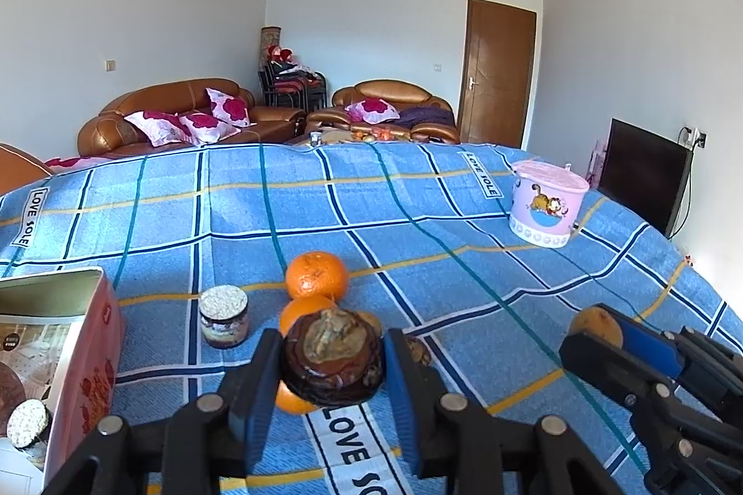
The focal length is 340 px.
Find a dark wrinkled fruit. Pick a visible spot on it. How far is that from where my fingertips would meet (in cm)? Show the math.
Where the fingertips would meet: at (331, 341), depth ≈ 13.1 cm
Dark wrinkled fruit: at (330, 362), depth ≈ 10.4 cm
Ahead = object depth - fingertip depth = 10.4 - 13.1 = -2.7 cm
Right of the fingertips ≈ 0.0 cm
Down from the fingertips ≈ 0.0 cm
Straight-line distance = sqrt(ahead^2 + right^2 + down^2) = sqrt((-2.7)^2 + 0.0^2 + 0.0^2) = 2.7 cm
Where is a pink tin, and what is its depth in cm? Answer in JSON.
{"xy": [550, 192], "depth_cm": 31.9}
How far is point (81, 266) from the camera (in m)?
0.272
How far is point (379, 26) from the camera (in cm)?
344.9
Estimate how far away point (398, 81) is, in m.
3.508
